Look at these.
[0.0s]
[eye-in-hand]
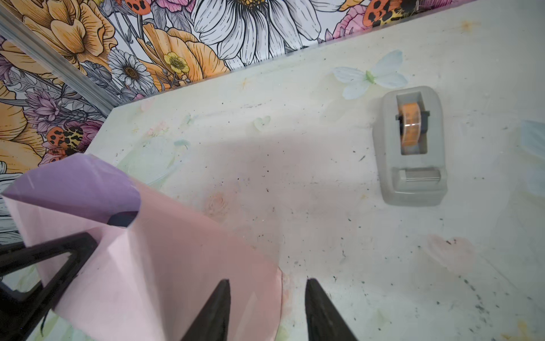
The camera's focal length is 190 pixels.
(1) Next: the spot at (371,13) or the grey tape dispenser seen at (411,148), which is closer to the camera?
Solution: The grey tape dispenser seen at (411,148), by the look of it.
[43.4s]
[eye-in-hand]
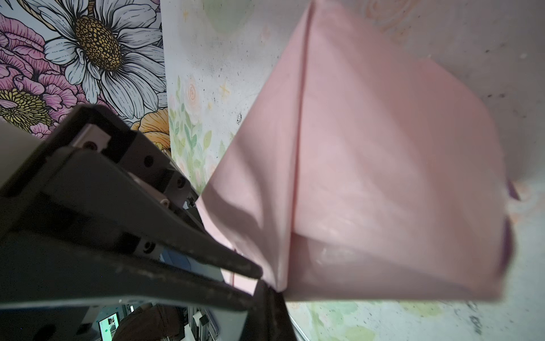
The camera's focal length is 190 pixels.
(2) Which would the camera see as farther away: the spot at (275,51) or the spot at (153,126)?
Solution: The spot at (153,126) is further away.
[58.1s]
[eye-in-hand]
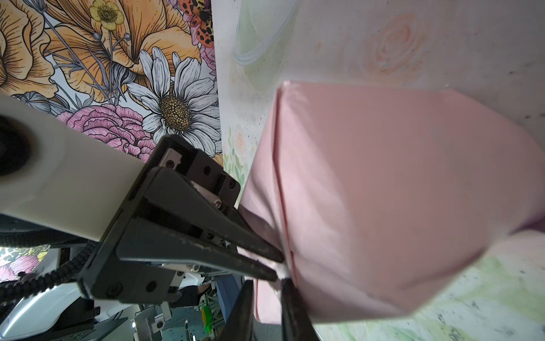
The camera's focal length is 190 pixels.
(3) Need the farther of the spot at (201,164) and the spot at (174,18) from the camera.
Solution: The more distant is the spot at (174,18).
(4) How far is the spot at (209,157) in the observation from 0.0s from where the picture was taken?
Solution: Its depth is about 0.361 metres.
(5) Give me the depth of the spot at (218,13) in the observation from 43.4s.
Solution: Roughly 0.295 metres from the viewpoint.
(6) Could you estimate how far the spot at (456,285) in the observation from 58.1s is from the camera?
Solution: I'd say 0.143 metres.
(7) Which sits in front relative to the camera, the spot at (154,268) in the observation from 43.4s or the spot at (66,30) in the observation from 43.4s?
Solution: It looks like the spot at (154,268) in the observation from 43.4s is nearer.
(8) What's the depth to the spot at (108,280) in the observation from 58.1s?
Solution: 0.100 metres from the camera.
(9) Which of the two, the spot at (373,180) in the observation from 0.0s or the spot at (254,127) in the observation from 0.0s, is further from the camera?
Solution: The spot at (254,127) in the observation from 0.0s lies farther out.
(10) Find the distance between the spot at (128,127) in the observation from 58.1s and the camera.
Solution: Around 0.572 metres.
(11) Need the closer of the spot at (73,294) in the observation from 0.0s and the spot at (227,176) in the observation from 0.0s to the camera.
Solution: That's the spot at (73,294) in the observation from 0.0s.
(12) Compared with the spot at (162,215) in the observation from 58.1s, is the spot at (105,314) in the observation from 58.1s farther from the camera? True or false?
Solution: true
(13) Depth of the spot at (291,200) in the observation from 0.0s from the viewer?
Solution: 0.260 metres from the camera.
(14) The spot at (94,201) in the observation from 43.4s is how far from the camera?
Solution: The spot at (94,201) in the observation from 43.4s sits about 0.068 metres away.
